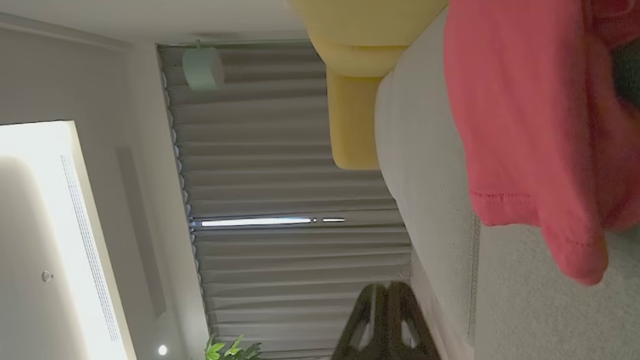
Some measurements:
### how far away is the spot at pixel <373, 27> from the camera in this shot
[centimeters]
The estimated depth of the spot at pixel <373, 27> from the camera is 116.2 centimeters.

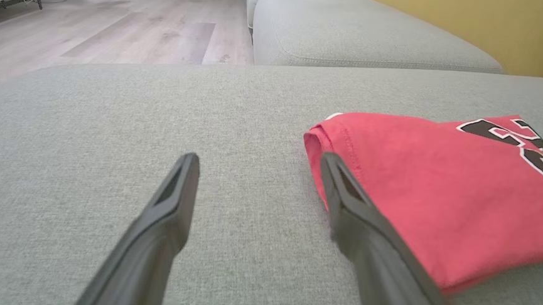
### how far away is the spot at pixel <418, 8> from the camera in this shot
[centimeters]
The estimated depth of the spot at pixel <418, 8> from the camera is 115.3 centimeters.

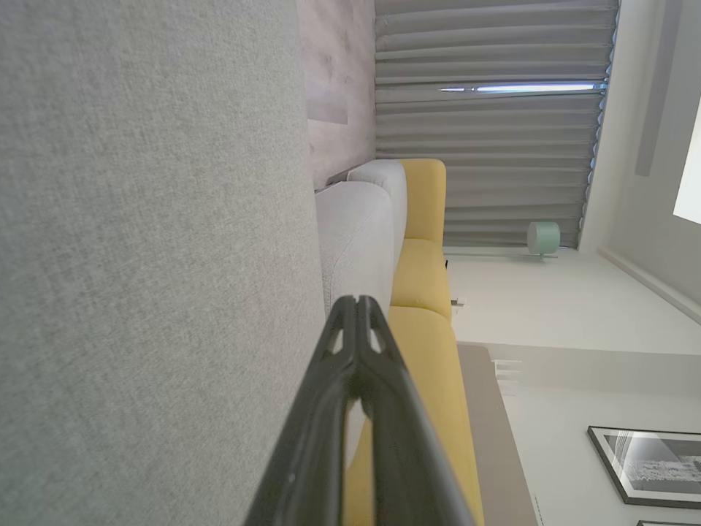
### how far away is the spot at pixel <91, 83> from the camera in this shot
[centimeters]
The estimated depth of the spot at pixel <91, 83> from the camera is 11.6 centimeters.

